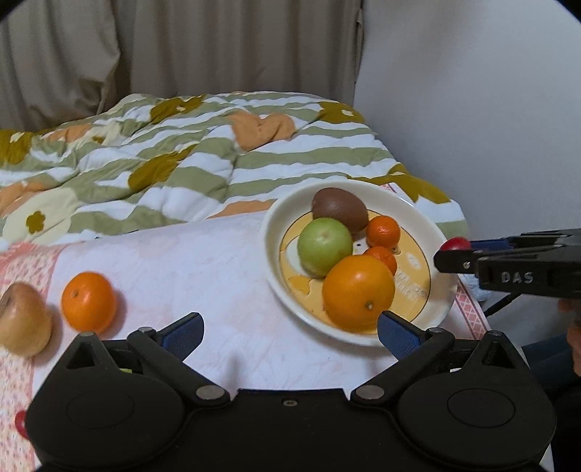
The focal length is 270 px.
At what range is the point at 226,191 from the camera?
61.9 cm

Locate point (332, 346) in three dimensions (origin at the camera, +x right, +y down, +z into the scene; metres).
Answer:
(0.035, 0.079, 0.218)

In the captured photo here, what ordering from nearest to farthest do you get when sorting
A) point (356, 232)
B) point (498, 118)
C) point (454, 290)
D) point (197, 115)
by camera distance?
point (454, 290)
point (356, 232)
point (498, 118)
point (197, 115)

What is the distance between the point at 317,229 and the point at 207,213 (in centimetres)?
38.6

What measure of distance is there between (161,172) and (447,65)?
0.886m

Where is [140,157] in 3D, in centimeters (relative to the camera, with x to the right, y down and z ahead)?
(-44.7, -28.8, 68.6)

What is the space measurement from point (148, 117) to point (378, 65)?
94.9 centimetres

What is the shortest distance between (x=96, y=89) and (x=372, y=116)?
4.171ft

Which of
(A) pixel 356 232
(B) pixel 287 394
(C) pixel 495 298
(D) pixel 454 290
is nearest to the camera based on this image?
(B) pixel 287 394

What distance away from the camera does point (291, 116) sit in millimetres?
829

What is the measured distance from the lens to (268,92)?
3.588 feet

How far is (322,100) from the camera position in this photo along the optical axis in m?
1.037

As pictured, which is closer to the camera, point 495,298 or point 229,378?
point 229,378

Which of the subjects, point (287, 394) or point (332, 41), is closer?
point (287, 394)

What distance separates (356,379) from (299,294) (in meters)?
0.090

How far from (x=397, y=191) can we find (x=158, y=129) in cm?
79.9

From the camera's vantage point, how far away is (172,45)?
880 mm

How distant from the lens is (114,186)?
0.580 metres

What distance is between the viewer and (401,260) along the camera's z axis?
278mm

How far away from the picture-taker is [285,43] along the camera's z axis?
3.273 feet

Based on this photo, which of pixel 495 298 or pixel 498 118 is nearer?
pixel 498 118

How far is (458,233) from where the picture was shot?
1.559 ft

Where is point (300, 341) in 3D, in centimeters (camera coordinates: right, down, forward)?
(0.8, 7.4, 21.9)
